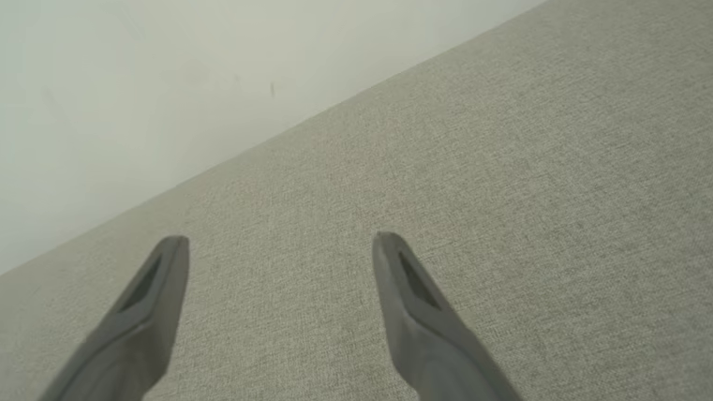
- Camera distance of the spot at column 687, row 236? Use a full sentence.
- In camera coordinates, the spot at column 687, row 236 has a depth of 0.193 meters.
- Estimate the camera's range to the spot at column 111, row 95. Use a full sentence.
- The distance between the lens and the spot at column 111, row 95 is 0.597 meters.
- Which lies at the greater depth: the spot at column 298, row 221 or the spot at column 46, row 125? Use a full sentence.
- Comparing the spot at column 298, row 221 with the spot at column 46, row 125, the object at greater depth is the spot at column 46, row 125.
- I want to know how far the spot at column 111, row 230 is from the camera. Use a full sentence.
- The distance from the camera to the spot at column 111, row 230 is 0.453 meters.
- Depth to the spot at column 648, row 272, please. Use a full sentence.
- Seen from the camera, the spot at column 648, row 272 lies at a depth of 0.188 meters.
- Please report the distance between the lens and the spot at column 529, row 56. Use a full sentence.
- The spot at column 529, row 56 has a depth from the camera of 0.353 meters.
